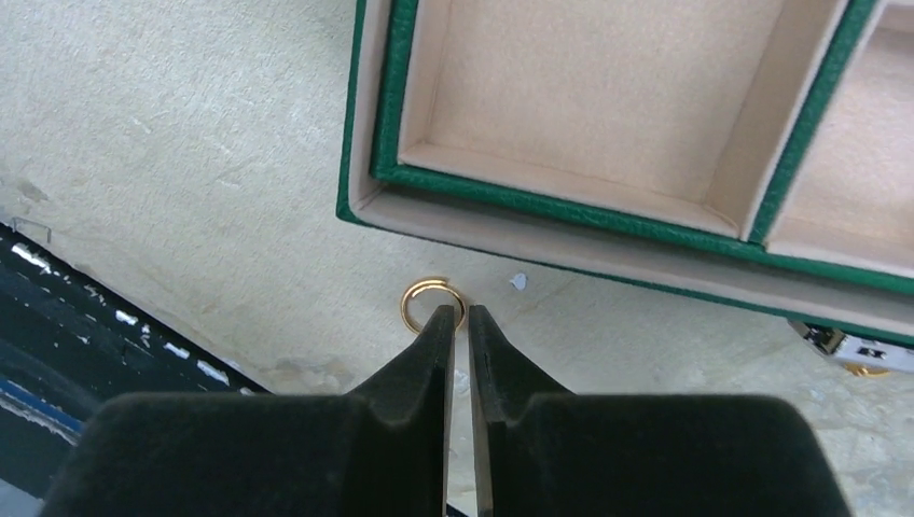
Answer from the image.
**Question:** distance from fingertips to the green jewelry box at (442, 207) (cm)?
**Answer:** 7.2 centimeters

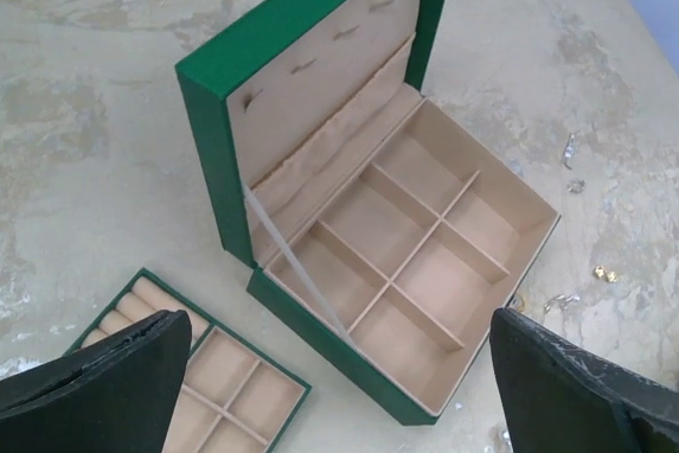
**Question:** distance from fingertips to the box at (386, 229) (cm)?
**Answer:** 32.1 centimeters

